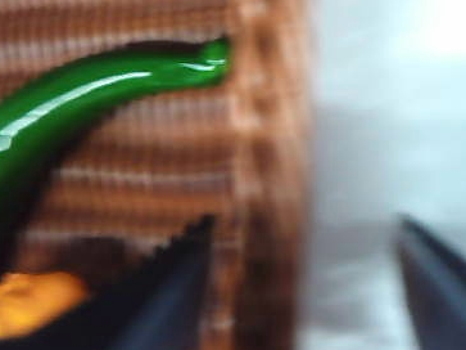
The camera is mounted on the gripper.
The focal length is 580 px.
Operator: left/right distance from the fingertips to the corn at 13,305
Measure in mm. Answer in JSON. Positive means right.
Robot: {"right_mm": -81}
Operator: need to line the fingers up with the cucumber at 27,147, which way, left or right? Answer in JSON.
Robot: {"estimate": "left"}
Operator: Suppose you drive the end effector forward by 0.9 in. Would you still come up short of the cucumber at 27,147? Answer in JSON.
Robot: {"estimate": true}
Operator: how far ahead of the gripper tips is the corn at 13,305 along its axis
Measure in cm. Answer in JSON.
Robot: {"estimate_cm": 2.6}
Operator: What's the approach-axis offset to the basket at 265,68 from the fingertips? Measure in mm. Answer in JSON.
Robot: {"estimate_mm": 15}
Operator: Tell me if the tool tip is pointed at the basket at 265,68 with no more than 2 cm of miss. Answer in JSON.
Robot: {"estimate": false}
